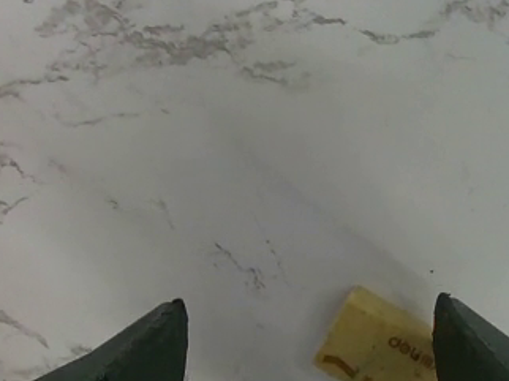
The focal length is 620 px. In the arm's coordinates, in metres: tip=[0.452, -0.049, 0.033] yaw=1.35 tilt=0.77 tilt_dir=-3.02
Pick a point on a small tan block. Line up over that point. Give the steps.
Small tan block: pixel (378, 348)
Spot straight below the gripper: (331, 295)
Offset right in the image ≈ 0.016 m
Offset up in the image ≈ -0.010 m
Image right, in the arm's axes = (cos(yaw), sin(yaw)) = (cos(1.35), sin(1.35)) = (0.219, 0.976)
Image up, in the arm's axes = (-sin(yaw), cos(yaw)) = (-0.976, 0.219)
Move = offset right * image right + offset up * image up = 0.016 * (0.219, 0.976) + (-0.010) * (-0.976, 0.219) = (0.013, 0.013) m
New position = tip + move = (0.452, -0.049) + (0.013, 0.013) = (0.465, -0.036) m
Length of the move = sqrt(0.013^2 + 0.013^2) = 0.018 m
Lined up before moving (within 0.02 m)? 0.018 < 0.02, so yes
